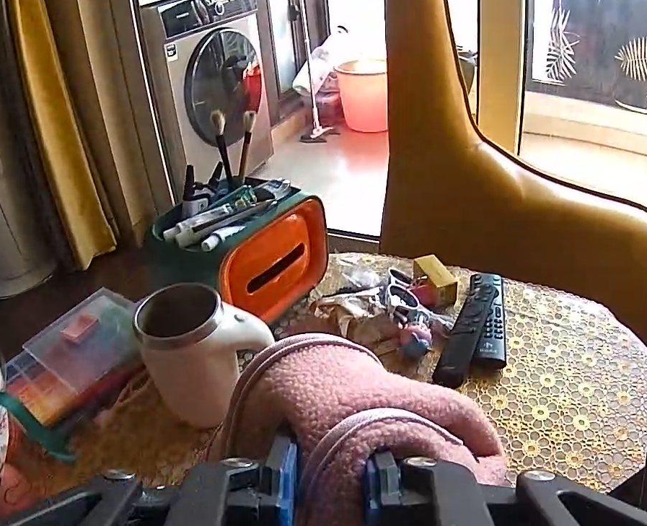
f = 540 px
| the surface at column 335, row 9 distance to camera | 2.868 m |
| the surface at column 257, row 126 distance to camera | 2.345 m |
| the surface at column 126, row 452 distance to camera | 0.521 m |
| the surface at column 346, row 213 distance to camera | 2.053 m |
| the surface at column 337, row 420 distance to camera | 0.125 m |
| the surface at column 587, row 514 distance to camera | 0.075 m |
